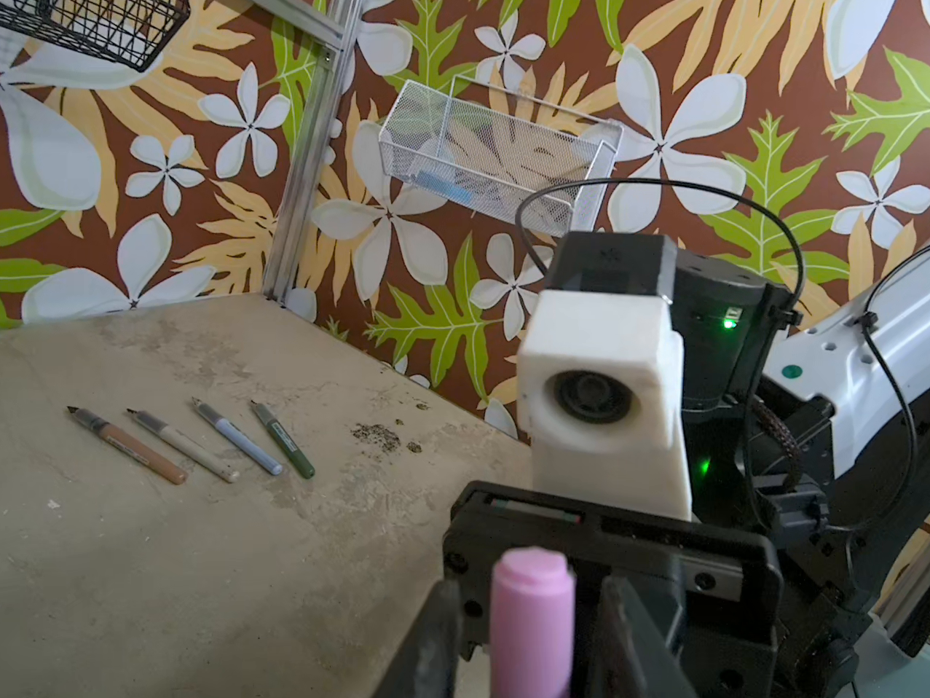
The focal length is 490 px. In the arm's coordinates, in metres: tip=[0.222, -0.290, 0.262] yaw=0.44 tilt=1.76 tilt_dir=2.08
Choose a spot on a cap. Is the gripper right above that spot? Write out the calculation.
Cap: pixel (529, 581)
Spot straight below the gripper: below the image
Offset right in the image: about -0.008 m
Offset up in the image: about -0.019 m, ignoring height (the point only appears above the landing spot because of the viewpoint)
Image right, in the arm's axes = (cos(yaw), sin(yaw)) = (cos(0.44), sin(0.44)) = (0.905, 0.426)
Image up, in the arm's axes = (-sin(yaw), cos(yaw)) = (-0.426, 0.905)
Move = offset right * image right + offset up * image up = -0.008 * (0.905, 0.426) + (-0.019) * (-0.426, 0.905) = (0.001, -0.021) m
New position = tip + move = (0.222, -0.290) + (0.001, -0.021) = (0.223, -0.311) m
Distance to move = sqrt(0.001^2 + (-0.021)^2) = 0.021 m
Lined up (within 0.02 m)? 0.021 >= 0.02, so no
